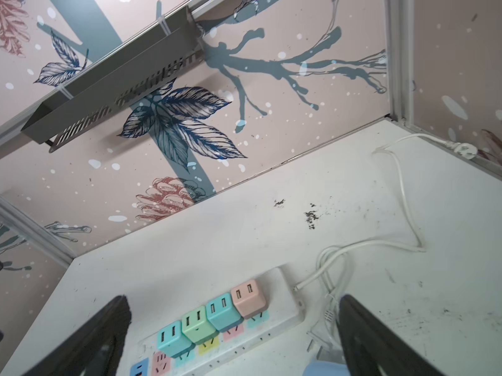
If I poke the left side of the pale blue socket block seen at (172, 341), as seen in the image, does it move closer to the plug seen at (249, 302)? yes
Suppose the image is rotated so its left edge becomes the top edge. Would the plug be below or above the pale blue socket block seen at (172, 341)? below
